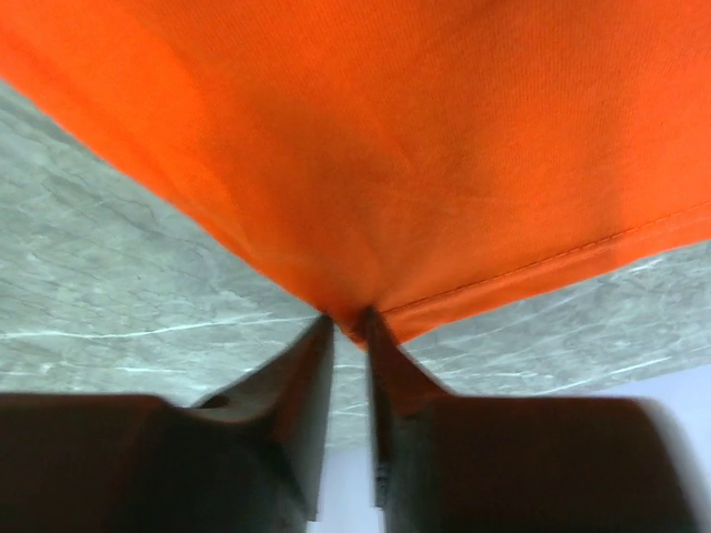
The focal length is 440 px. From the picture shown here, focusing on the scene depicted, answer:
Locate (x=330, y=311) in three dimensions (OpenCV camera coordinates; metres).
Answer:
(-0.011, 0.015, 0.143)

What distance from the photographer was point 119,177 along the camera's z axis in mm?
87

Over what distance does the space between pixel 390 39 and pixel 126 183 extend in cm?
6.0

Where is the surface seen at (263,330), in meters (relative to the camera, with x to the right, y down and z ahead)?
(-0.035, 0.023, 0.151)

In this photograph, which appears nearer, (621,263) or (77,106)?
(77,106)

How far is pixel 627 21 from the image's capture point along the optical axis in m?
0.073

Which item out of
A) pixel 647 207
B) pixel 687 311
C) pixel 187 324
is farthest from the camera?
pixel 687 311

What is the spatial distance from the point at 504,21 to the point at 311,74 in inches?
1.29

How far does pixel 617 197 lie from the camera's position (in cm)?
11.3

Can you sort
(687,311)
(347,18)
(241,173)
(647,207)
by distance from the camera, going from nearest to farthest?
(347,18)
(241,173)
(647,207)
(687,311)

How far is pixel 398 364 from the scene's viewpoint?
95 mm

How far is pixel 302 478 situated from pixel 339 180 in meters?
0.062

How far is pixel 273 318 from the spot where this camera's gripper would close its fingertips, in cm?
2.5

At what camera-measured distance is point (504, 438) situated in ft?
0.104

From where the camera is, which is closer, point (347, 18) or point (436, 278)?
point (347, 18)

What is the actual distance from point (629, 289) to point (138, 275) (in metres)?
0.165

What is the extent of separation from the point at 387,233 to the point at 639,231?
0.250 feet

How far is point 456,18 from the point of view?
0.069m

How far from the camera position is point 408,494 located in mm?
48

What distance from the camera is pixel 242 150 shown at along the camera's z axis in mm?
86

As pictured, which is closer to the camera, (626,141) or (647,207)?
(626,141)

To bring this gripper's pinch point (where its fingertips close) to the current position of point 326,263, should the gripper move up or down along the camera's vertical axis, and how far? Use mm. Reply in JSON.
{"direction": "up", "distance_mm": 19}

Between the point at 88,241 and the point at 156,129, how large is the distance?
0.132 feet

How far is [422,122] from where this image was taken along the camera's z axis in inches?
3.38

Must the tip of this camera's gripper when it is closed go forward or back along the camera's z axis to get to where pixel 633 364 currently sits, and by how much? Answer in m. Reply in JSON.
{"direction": "forward", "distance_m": 0.095}

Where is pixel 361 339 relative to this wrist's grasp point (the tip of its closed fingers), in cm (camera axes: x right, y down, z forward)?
(0.5, 0.9, 0.9)

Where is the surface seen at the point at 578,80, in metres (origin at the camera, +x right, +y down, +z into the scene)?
(0.040, -0.035, 0.082)
